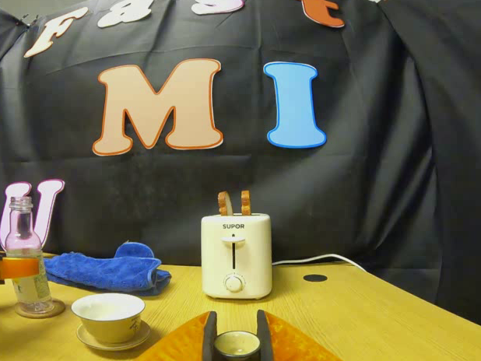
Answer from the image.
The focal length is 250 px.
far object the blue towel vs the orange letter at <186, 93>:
the orange letter
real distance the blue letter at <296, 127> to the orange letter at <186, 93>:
0.343 m
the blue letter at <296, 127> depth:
0.670 m
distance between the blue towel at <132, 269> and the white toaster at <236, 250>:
0.229 m
